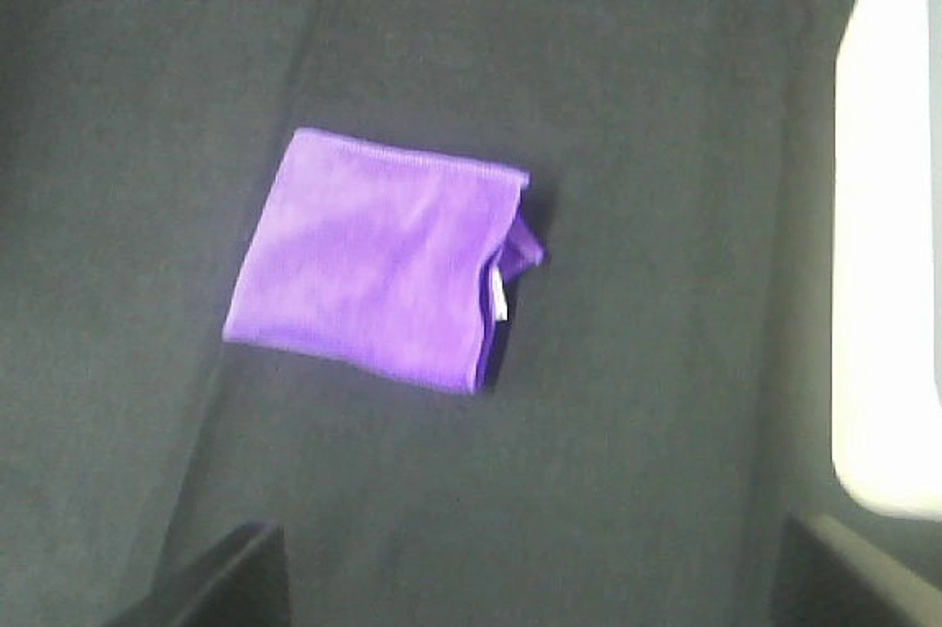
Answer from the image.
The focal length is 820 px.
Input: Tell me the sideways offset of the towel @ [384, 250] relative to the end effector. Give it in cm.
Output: Relative to the jaws, the side-to-side position of the towel @ [384, 250] is 7.9 cm to the left.
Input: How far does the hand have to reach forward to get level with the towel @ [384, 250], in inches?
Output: Along where the gripper points, the separation between its tips and the towel @ [384, 250] is 15.9 in.
